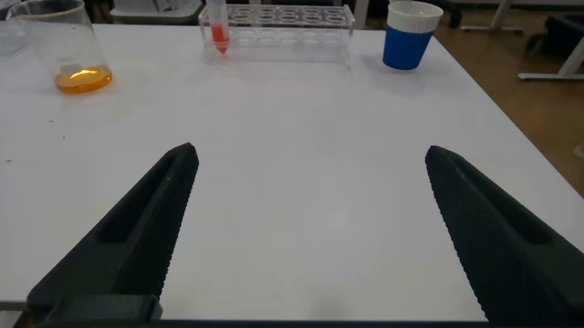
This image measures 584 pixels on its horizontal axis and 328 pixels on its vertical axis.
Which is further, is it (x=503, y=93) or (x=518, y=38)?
(x=518, y=38)

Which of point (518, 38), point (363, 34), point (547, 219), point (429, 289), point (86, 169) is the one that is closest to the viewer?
point (429, 289)

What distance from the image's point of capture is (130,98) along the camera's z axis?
1.379 feet

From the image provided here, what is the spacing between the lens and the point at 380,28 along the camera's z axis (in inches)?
105.08

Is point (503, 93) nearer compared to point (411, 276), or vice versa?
point (411, 276)

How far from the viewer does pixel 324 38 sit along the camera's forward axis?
19.71 inches

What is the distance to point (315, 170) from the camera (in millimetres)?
324

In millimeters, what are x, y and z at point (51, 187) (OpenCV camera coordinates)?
(-242, 20, 298)

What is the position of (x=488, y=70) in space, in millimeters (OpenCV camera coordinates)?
(1437, -699, 2118)

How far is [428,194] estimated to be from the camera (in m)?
0.303

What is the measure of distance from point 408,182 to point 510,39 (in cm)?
307.8

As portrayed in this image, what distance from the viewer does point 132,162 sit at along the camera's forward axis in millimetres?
327

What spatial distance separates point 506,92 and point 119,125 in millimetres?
2263

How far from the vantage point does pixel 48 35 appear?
0.362 metres

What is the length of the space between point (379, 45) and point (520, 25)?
10.670 ft

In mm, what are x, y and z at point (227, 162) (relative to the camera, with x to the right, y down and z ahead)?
(-69, -5, 331)

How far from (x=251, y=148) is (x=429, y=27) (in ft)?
1.072

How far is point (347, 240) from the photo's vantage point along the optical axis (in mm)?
263

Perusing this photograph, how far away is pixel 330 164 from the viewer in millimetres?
332

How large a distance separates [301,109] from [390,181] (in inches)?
6.34

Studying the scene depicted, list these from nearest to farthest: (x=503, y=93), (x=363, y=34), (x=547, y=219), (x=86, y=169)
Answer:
(x=547, y=219)
(x=86, y=169)
(x=363, y=34)
(x=503, y=93)

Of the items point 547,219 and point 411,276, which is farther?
point 547,219

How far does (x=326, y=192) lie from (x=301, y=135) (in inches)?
3.79
